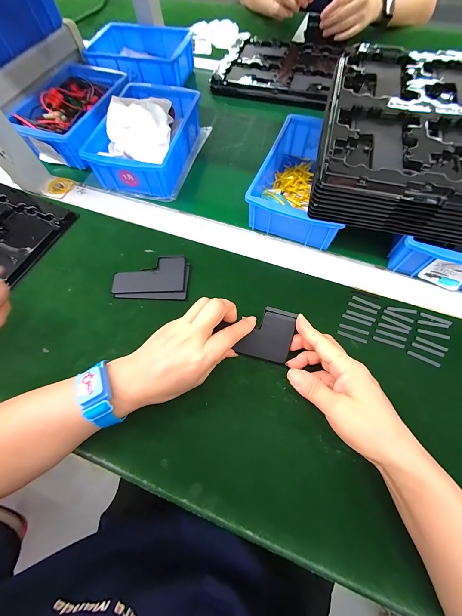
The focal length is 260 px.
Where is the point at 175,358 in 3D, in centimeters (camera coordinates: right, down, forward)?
(-5.2, 4.7, 23.9)

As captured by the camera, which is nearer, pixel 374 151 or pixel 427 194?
pixel 427 194

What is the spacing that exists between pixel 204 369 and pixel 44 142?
0.45m

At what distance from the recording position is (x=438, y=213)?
273mm

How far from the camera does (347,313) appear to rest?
0.33m

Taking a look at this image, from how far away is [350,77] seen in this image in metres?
0.34

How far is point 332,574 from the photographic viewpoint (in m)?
0.23

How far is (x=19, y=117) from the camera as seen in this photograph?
39.6cm

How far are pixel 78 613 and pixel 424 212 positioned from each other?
18.39 inches

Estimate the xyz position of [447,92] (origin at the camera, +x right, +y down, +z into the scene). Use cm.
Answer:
(28.2, -28.0, 33.4)

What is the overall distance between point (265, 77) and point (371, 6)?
0.27m

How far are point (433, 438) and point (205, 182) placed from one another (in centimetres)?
51.2

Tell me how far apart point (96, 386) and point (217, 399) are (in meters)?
0.13

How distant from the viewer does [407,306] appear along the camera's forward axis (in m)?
0.33

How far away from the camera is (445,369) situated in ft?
0.98

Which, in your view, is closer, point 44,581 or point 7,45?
point 44,581

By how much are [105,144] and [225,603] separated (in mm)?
584

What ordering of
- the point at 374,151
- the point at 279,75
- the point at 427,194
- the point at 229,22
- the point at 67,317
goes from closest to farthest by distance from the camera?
the point at 427,194, the point at 374,151, the point at 67,317, the point at 279,75, the point at 229,22

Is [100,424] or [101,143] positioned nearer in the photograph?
[100,424]

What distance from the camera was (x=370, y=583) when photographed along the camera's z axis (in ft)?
0.73

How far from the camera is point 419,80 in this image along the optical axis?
0.33 meters

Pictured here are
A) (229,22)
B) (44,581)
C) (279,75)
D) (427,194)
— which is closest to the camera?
(44,581)

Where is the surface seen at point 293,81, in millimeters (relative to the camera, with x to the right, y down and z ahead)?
(126, -458, 519)
